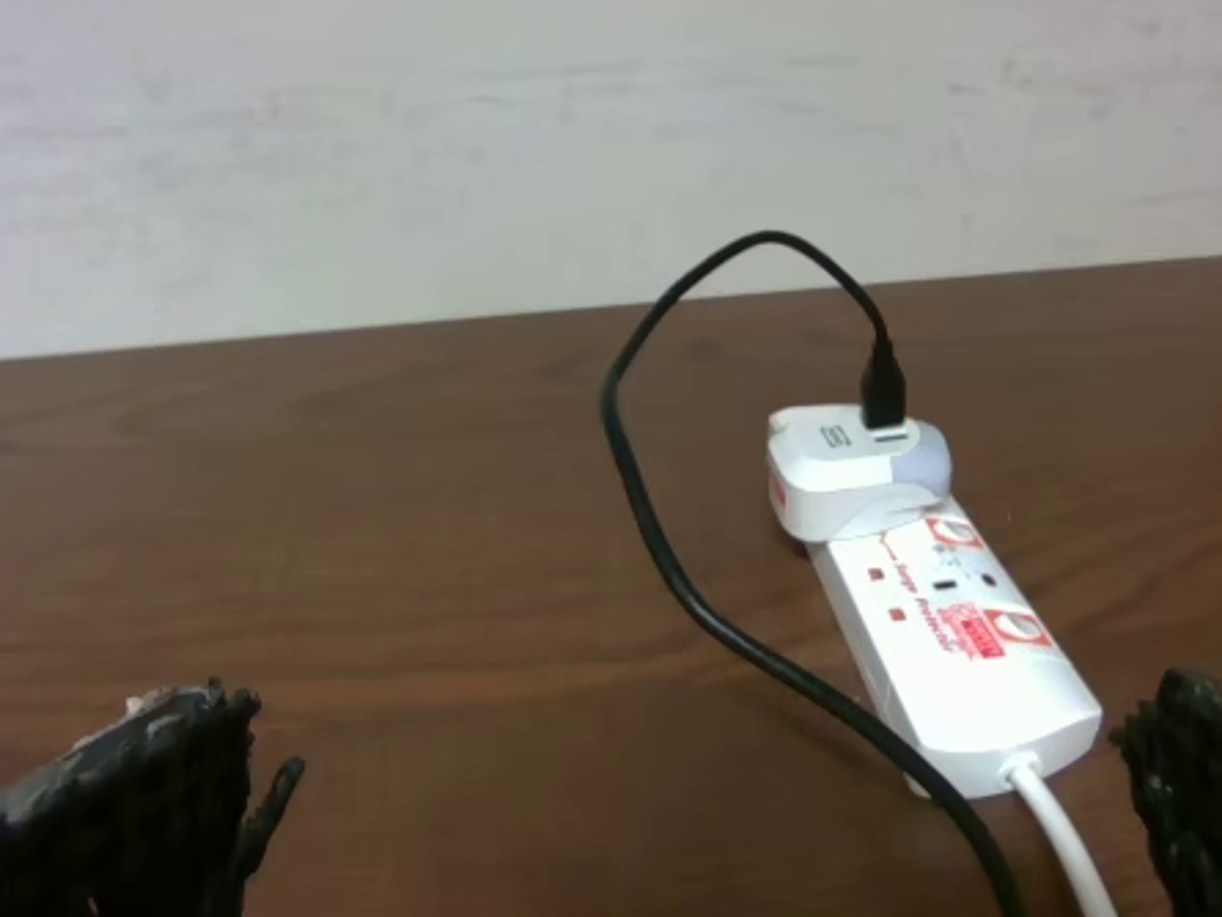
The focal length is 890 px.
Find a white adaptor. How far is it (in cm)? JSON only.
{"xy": [976, 690], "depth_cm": 28.1}
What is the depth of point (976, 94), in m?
0.585
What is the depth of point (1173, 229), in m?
0.653
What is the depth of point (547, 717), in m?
0.311
